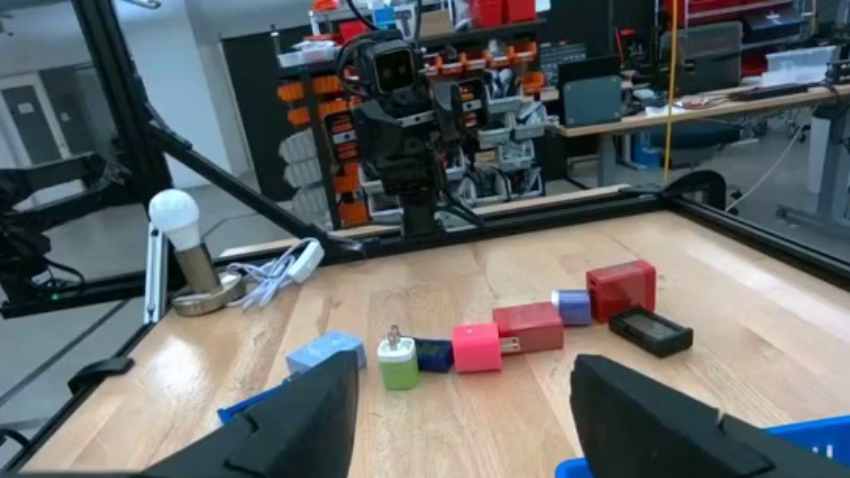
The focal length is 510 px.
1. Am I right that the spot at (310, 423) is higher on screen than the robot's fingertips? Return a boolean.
false
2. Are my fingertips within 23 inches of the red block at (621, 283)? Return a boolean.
true
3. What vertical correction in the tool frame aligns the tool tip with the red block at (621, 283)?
down by 4.1 inches
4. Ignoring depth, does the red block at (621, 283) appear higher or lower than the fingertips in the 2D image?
higher
